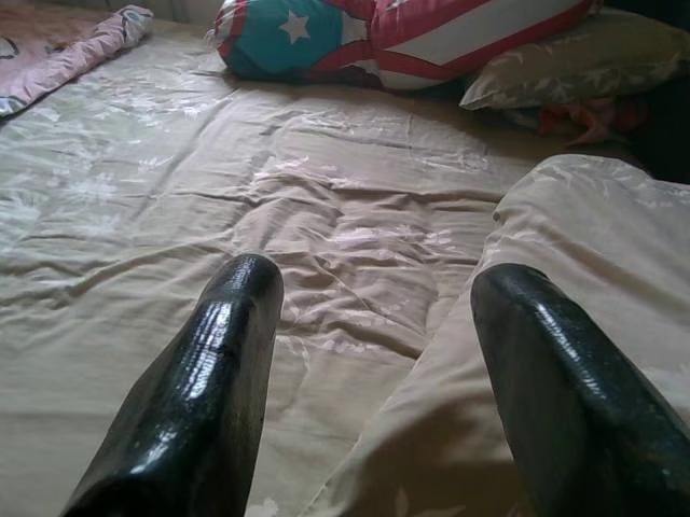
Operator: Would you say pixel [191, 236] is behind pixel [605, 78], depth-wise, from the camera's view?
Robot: Nope
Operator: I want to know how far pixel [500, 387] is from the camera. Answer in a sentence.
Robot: The camera is 92mm from pixel [500, 387].
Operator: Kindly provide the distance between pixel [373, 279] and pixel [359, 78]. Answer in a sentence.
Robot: I get 675mm.
